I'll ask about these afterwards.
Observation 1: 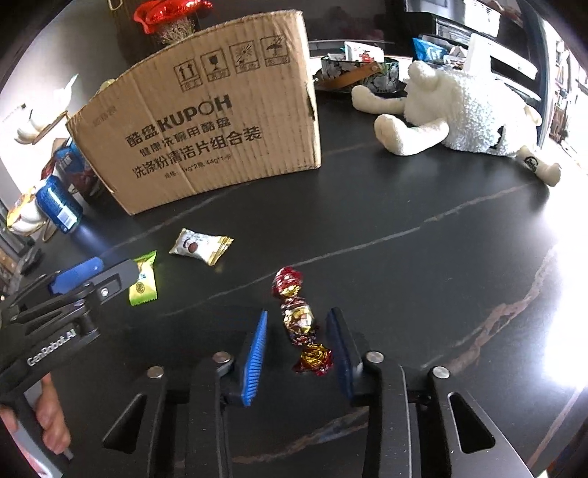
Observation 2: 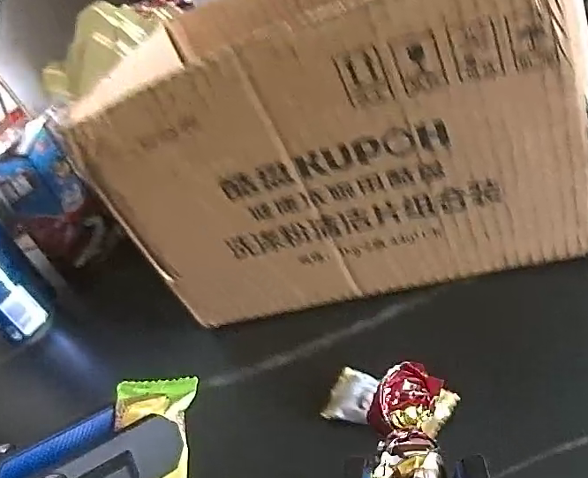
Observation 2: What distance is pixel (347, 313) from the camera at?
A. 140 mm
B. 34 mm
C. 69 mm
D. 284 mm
D

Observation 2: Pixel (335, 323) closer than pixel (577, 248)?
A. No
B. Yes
A

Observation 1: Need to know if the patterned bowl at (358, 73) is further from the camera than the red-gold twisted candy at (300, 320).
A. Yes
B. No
A

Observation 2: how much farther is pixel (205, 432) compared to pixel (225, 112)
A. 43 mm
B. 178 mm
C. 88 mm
A

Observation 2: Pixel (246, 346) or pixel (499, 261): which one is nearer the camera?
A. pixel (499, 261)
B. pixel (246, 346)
A

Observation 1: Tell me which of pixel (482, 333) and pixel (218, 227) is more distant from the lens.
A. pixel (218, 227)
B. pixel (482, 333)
A

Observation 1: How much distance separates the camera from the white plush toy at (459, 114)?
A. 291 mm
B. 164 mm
B

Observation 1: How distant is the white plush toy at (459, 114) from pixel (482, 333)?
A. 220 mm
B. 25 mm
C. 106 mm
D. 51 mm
A

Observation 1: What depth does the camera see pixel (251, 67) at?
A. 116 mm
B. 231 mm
A

